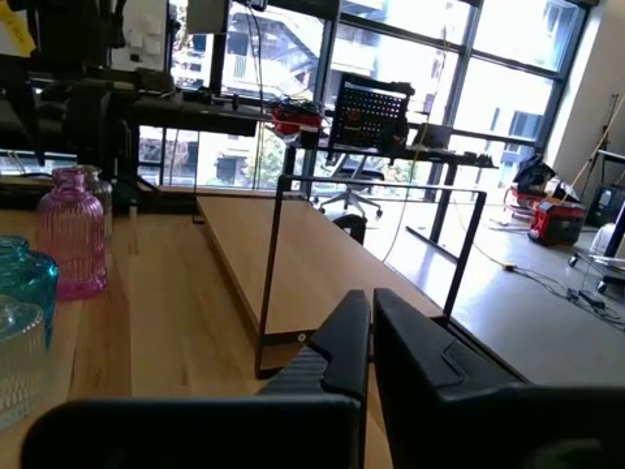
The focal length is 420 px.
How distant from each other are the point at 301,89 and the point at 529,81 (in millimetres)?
2656

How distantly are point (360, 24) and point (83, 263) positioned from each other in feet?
12.550

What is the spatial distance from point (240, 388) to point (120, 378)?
0.097 metres

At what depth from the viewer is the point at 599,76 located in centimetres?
448.8

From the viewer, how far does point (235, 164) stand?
324.0 centimetres

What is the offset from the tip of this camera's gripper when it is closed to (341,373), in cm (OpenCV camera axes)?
(-1.0, 0.2, -4.5)

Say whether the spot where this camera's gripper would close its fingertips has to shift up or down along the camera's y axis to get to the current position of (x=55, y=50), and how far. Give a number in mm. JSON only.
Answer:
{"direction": "up", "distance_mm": 182}

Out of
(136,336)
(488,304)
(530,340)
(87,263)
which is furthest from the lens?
(488,304)

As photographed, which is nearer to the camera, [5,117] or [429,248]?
[5,117]

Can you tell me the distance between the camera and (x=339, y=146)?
2.548 meters

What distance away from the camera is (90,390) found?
32.8 cm

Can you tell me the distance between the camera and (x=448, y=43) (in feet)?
13.244

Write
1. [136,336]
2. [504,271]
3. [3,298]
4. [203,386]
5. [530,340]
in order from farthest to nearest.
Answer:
1. [504,271]
2. [530,340]
3. [136,336]
4. [203,386]
5. [3,298]

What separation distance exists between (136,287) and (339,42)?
3.682 m

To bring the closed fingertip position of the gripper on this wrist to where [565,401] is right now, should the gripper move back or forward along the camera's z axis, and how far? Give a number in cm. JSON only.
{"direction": "back", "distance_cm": 7.5}

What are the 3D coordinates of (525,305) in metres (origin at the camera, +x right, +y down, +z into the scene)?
(1.407, 0.469, 2.726)

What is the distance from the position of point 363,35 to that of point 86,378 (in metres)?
3.950

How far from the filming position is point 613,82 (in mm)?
4541

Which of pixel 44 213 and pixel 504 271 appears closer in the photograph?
pixel 44 213

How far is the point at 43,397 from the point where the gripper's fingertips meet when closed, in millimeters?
314

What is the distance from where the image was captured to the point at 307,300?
0.425 m

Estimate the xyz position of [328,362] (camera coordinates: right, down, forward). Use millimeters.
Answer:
(3, 20, 67)

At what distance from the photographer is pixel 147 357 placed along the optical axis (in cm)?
37.5

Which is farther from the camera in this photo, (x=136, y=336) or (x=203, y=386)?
(x=136, y=336)

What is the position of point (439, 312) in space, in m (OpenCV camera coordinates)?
(0.135, 0.082, 0.444)

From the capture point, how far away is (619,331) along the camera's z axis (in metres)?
2.562

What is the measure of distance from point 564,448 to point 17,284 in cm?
36.4
